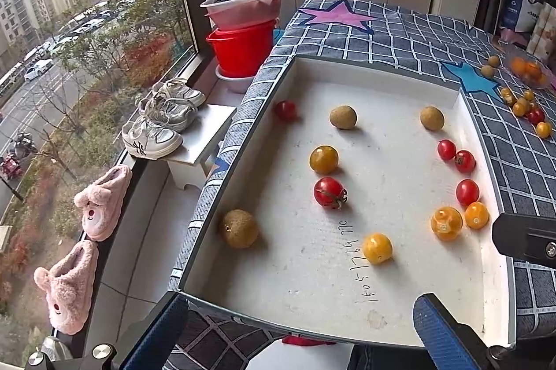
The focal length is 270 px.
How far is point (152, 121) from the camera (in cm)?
73.2
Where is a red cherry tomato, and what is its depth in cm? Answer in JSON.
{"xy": [446, 148], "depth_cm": 22.8}
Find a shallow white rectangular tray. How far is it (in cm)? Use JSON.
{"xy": [302, 279], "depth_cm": 17.6}
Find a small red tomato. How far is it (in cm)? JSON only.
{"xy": [329, 192], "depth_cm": 19.2}
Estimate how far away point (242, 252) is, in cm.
18.6
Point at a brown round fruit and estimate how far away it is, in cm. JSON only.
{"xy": [241, 229], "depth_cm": 17.0}
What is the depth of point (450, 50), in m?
0.398
